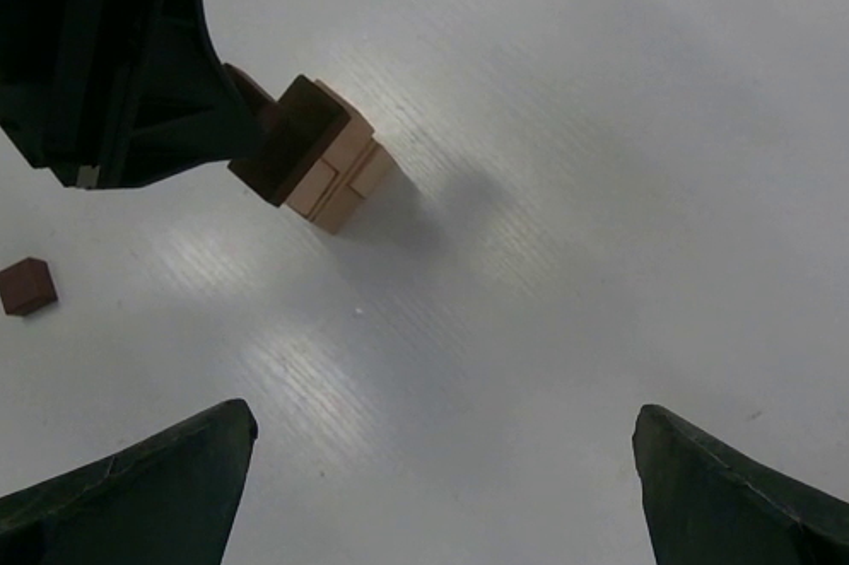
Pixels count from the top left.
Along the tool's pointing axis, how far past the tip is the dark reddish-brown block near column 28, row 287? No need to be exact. 0.22 m
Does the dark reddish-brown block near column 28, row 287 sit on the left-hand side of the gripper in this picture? Yes
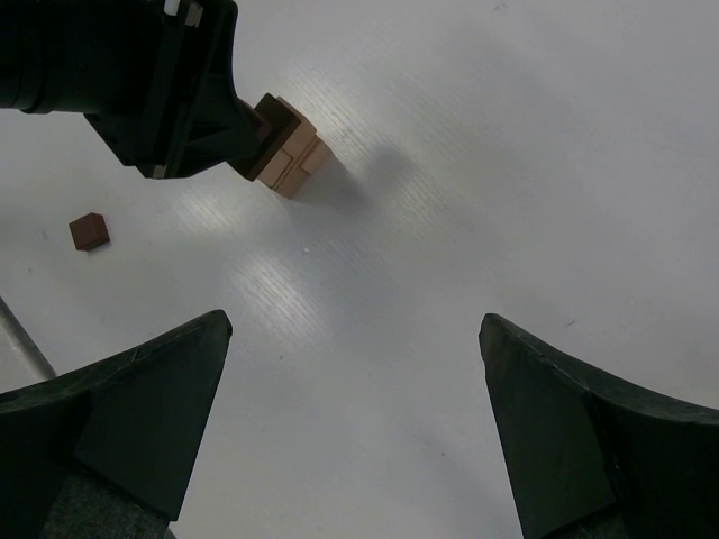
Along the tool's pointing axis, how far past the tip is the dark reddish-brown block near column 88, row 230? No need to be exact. 0.23 m
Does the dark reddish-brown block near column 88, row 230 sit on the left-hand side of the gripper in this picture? Yes
